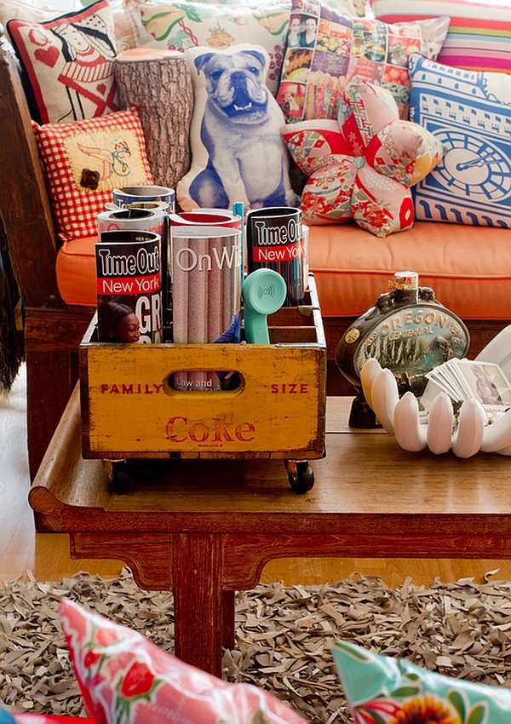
I'd like the distance from the camera to the orange sofa cushion at pixel x=77, y=271. Round it.
268 centimeters, roughly.
whats closer to the camera the yellow wooden crate at pixel x=209, y=414 or the floral patchwork pillow at pixel x=363, y=162
The yellow wooden crate, it seems.
For my depth test, please say which of pixel x=337, y=147 and pixel x=184, y=337 is the farther object.
Probably pixel x=337, y=147.
What depth would a depth sensor at the camera report for the throw pillow at pixel x=234, y=134? Round it.
295 centimeters or so.
The red gingham pillow at pixel x=90, y=166 vs pixel x=412, y=517: is the first one nearer the camera? True or false?
False.
If you measured straight from the throw pillow at pixel x=234, y=134 to the red gingham pillow at pixel x=90, y=166 with a ruler, what would you get? Round it.
approx 36 centimeters
Is pixel x=452, y=254 more than 140 centimeters from where the picture was taken? True or false?
True.
